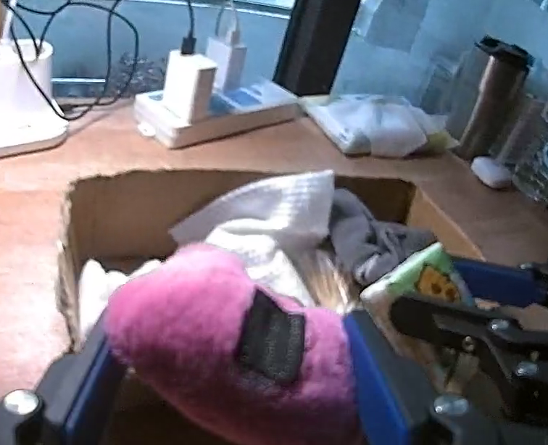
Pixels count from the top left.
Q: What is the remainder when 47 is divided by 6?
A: Five
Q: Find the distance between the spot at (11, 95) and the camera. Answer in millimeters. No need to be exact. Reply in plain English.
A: I'd estimate 336 mm.
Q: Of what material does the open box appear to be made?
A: Brown cardboard
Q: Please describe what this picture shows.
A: A robotic gripper holds a fuzzy pink object with a dark patch above an open box of assorted items, with chargers plugged into a power strip and a metallic tumbler on the surface behind it.
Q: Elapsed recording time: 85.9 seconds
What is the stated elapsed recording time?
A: The stated elapsed recording time is 85.9 seconds.
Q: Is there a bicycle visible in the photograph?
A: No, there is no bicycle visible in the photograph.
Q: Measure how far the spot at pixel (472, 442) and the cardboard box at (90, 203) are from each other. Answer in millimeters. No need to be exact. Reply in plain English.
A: Best guess: 237 mm.
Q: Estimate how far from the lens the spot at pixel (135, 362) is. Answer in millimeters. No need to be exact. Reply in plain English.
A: Somewhere near 94 mm.
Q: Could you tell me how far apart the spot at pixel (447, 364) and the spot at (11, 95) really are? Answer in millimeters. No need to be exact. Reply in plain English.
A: Somewhere around 390 mm.
